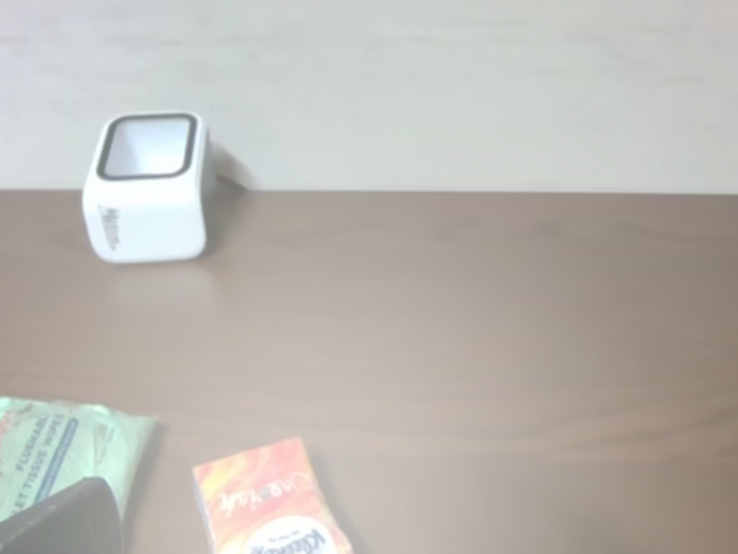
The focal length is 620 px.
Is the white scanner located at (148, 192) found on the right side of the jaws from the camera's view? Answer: No
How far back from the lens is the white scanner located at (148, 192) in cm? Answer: 45.4 centimetres
